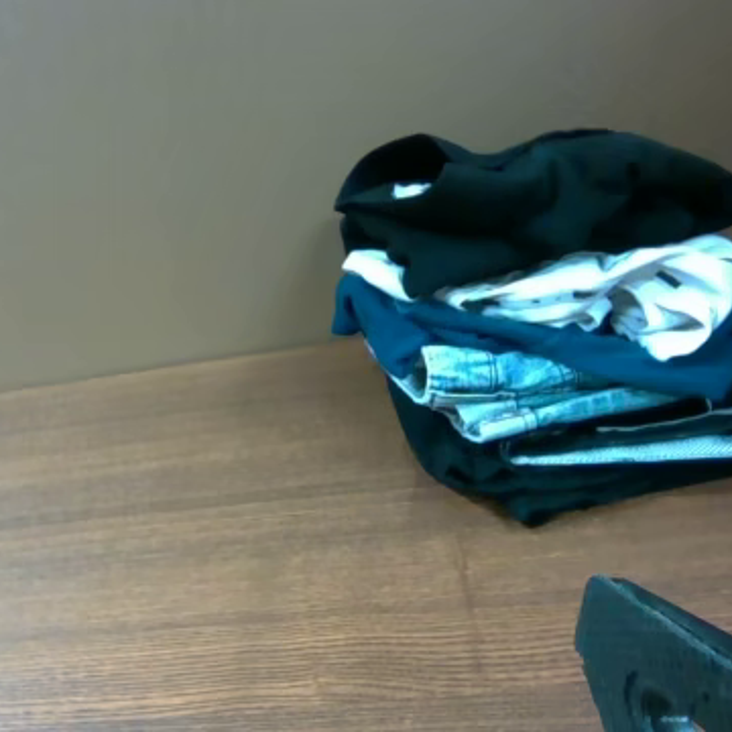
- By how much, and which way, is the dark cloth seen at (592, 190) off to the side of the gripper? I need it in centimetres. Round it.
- right 18 cm
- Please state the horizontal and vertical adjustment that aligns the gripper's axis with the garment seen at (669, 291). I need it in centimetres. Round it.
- right 22 cm, down 4 cm
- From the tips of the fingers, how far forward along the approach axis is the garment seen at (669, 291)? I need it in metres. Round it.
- about 0.28 m
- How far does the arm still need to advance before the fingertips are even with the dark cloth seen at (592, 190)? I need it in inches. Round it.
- about 13 in
